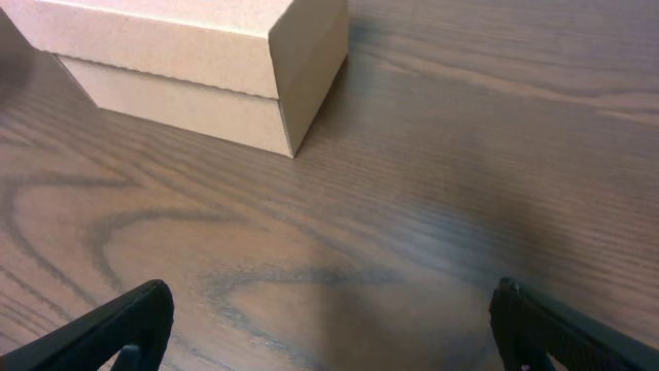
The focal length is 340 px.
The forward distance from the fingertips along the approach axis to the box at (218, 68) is 5 in.
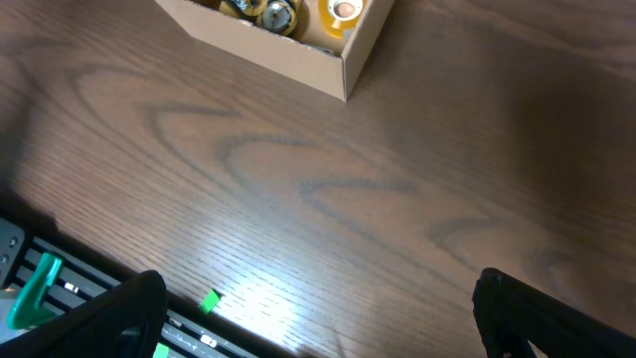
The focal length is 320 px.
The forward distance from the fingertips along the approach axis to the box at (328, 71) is 8 in.
